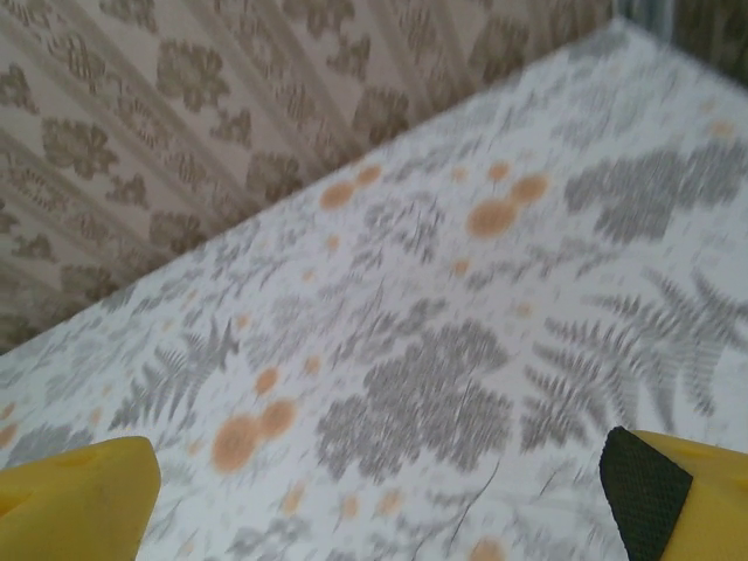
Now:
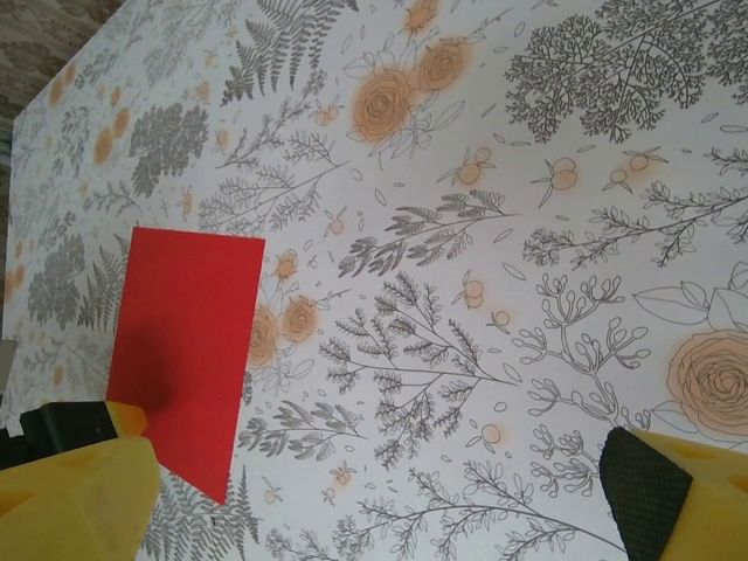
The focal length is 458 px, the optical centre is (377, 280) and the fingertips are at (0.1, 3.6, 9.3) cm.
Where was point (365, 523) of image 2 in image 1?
out of view
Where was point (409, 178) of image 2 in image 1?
[248, 504]
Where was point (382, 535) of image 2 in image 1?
out of view
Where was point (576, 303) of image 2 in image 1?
out of view
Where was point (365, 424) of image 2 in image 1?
out of view
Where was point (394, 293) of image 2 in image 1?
out of view
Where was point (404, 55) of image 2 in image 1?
[253, 408]
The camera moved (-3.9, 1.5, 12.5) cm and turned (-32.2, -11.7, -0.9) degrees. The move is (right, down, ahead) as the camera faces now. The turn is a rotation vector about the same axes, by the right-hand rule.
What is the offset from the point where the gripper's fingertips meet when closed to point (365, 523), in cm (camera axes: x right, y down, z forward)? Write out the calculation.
In image 1: out of view, so can't triangulate
Depth by eye ≈ 25.1 cm
Right of the camera = (x - centre x) × depth / focal length = (365 - 377) × 25.1 / 458 = -0.7 cm
Down from the camera = (y - centre y) × depth / focal length = (523 - 280) × 25.1 / 458 = 13.3 cm
From the fingertips = (right, down, depth) - fingertips = (-0.7, 13.3, 25.1) - (0.1, 3.6, 9.3) = (-0.8, 9.7, 15.8) cm
If I closed now, would that point be between the fingertips? no
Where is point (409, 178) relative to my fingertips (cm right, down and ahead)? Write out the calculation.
In image 1: (248, 504)
Lens distortion: small
With the camera's turn undone = (248, 504) rotated by (32.2, 11.7, 0.9) degrees = (353, 226)
Parallax in x = 353 - 409 = -56 px
Pixels from centre = 353 - 377 = -24 px
Depth = (focal length × move right - pixels from centre × move ahead) / parallax = (458 × (-3.9) - (-24) × 12.5) / (-56) = (-1786.2 - (-300)) / (-56) = -1486.2 / (-56) = 26.5 cm
Right of the camera = (x - centre x) × depth / focal length = (409 - 377) × 26.5 / 458 = 1.9 cm
Down from the camera = (y - centre y) × depth / focal length = (178 - 280) × 26.5 / 458 = -5.9 cm
From the fingertips = (right, down, depth) - fingertips = (1.9, -5.9, 26.5) - (0.1, 3.6, 9.3) = (1.8, -9.5, 17.2) cm
If I closed now, would that point be between the fingertips? no
